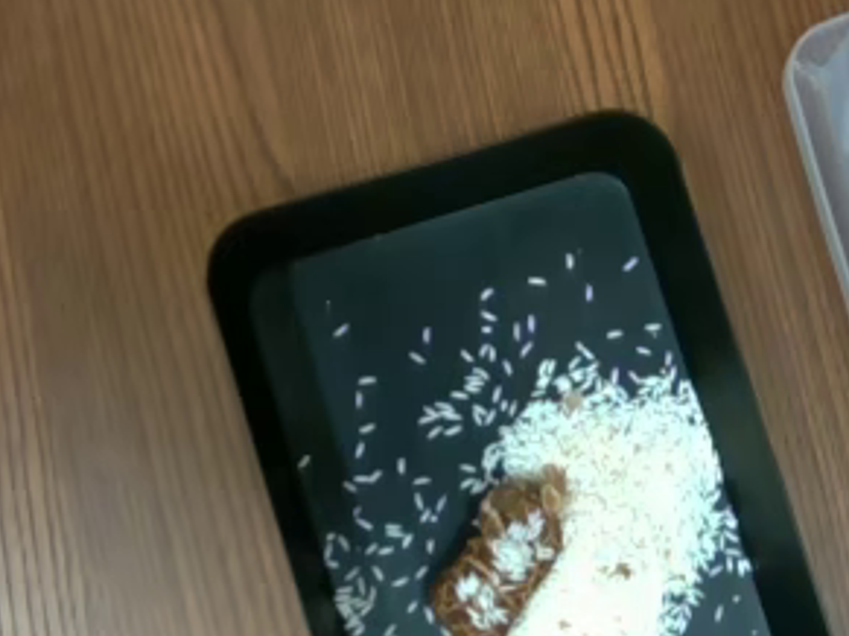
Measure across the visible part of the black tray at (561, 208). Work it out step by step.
Physical span: about 19.9 cm
Edge pixels: (298, 581), (766, 438)
Span in pixels = sqrt((766 - 298)^2 + (581 - 438)^2) = 489 px
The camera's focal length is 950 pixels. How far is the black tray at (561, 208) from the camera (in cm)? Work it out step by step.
Distance from the camera = focal length * physical span / span in pixels = 950 * 19.9 / 489 = 38.7 cm
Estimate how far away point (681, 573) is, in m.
0.39
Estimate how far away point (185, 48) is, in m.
0.40
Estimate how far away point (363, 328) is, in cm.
39.4
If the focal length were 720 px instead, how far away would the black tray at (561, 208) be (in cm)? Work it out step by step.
Distance from the camera = focal length * physical span / span in pixels = 720 * 19.9 / 489 = 29.3 cm
